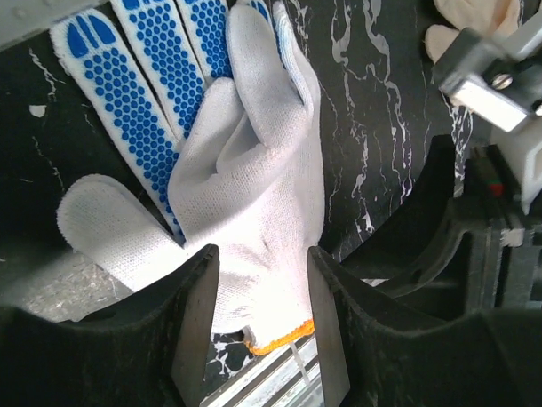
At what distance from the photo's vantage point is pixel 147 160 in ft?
0.56

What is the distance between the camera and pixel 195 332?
9.7 cm

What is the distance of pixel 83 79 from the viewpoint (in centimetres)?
14.6

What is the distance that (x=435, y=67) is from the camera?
0.16m

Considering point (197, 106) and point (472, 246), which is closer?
point (472, 246)

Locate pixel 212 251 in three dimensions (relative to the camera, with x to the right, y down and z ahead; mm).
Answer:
(-23, 19, 136)

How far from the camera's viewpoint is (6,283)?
14.5cm

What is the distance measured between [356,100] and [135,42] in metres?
0.17

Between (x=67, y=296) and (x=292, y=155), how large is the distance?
0.442ft

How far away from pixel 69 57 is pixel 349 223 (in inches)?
8.67

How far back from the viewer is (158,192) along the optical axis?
0.581ft

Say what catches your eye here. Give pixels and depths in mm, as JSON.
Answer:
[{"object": "blue-dotted glove", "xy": [244, 171], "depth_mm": 174}]

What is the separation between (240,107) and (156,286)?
124mm

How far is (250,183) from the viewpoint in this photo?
0.18 m

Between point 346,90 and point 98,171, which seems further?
point 346,90

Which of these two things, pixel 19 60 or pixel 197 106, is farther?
pixel 197 106

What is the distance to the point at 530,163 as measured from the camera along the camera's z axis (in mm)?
143

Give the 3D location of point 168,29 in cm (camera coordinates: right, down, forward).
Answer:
(-4.9, -8.2, 16.4)
